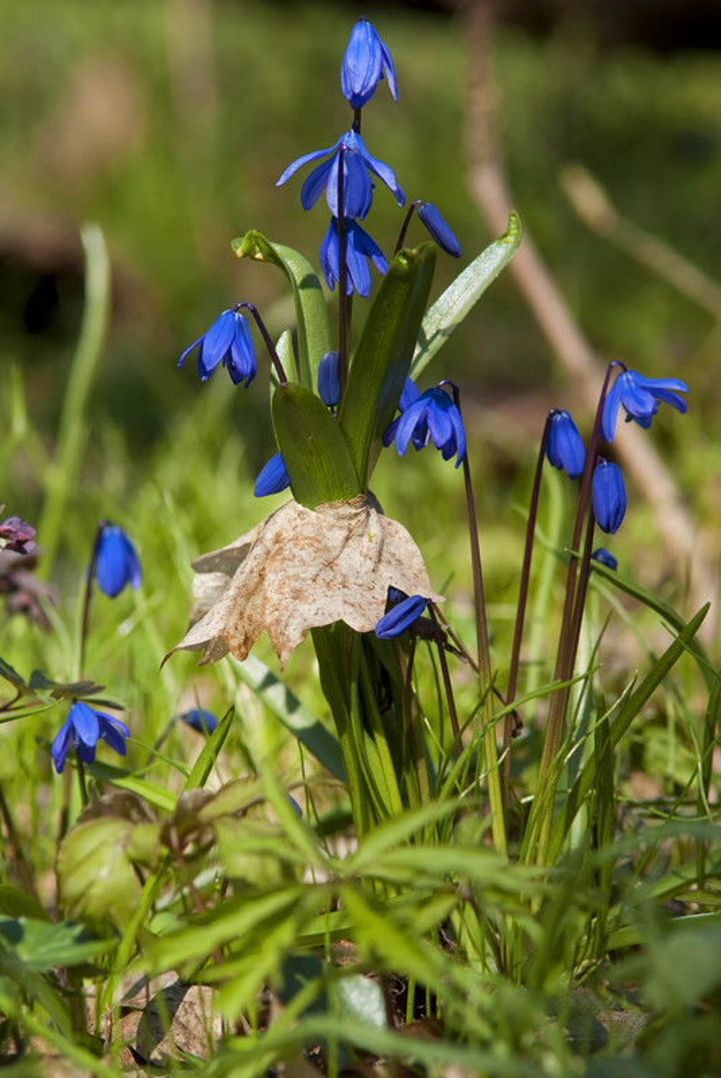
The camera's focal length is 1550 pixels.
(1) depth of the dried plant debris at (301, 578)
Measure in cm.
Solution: ~30.7 centimeters
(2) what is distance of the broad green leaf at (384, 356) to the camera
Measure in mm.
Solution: ~306 millimeters
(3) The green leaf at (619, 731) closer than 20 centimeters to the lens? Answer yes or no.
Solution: No
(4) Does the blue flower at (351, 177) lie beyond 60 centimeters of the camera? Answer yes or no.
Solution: No
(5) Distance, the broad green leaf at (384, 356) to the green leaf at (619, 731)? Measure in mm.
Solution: ~88 millimeters
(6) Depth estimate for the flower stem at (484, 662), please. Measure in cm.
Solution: ~32.1 centimeters
